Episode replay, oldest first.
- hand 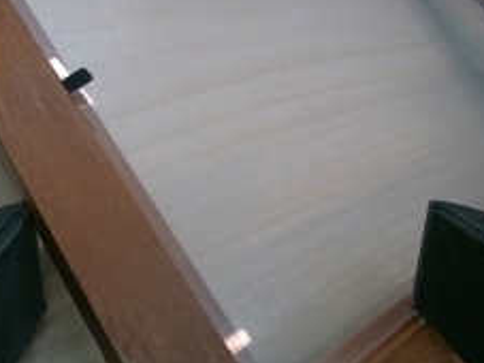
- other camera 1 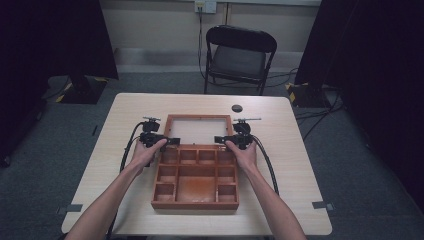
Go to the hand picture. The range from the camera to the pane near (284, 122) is 17.3 cm.
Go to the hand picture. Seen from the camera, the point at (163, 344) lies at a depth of 6.9 cm.
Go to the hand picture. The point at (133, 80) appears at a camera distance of 14.7 cm.
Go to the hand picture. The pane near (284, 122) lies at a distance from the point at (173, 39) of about 5.0 cm.
